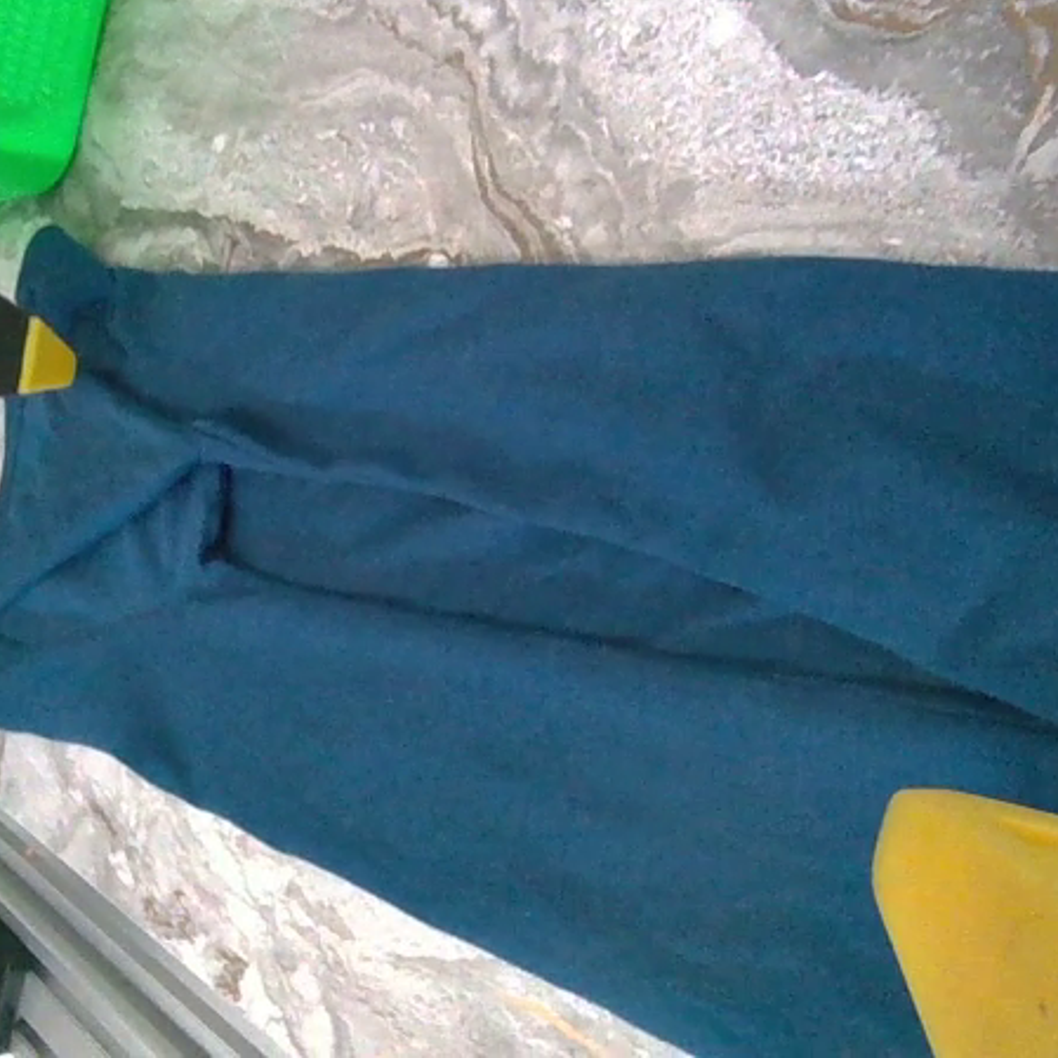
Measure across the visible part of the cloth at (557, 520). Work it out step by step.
Actual span ≈ 21.8 cm
Endpoints: (541, 975), (566, 268)
Apparent span = sqrt((566 - 541)^2 + (975 - 268)^2) = 707 px
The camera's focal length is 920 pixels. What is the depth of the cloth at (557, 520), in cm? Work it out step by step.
Distance = focal length * actual span / apparent span = 920 * 21.8 / 707 = 28.4 cm
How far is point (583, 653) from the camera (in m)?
0.28
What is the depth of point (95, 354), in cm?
46.8
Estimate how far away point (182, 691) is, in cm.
39.1
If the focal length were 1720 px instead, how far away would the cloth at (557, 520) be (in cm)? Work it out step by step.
Distance = focal length * actual span / apparent span = 1720 * 21.8 / 707 = 53.0 cm
